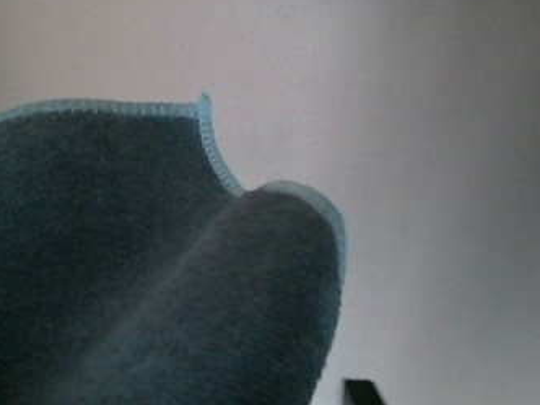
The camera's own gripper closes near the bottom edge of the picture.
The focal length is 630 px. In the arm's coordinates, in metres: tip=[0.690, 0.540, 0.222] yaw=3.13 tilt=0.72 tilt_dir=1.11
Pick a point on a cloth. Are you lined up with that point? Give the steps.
Cloth: at (139, 308)
Going straight down, the gripper lands at: (329, 4)
Offset right in the image ≈ -0.009 m
Offset up in the image ≈ 0.021 m, after correcting for the viewing angle (in raw pixels, the point is below the landing spot)
Image right, in the arm's axes = (cos(yaw), sin(yaw)) = (cos(3.13), sin(3.13)) = (-1.000, 0.012)
Image up, in the arm's axes = (-sin(yaw), cos(yaw)) = (-0.012, -1.000)
Move = offset right × image right + offset up × image up = -0.009 × (-1.000, 0.012) + 0.021 × (-0.012, -1.000) = (0.009, -0.021) m
New position = tip + move = (0.690, 0.540) + (0.009, -0.021) = (0.699, 0.519) m
Length of the move = √(0.009² + (-0.021)²) = 0.023 m
Lined up (within 0.02 m)? 0.023 ≥ 0.02, so no
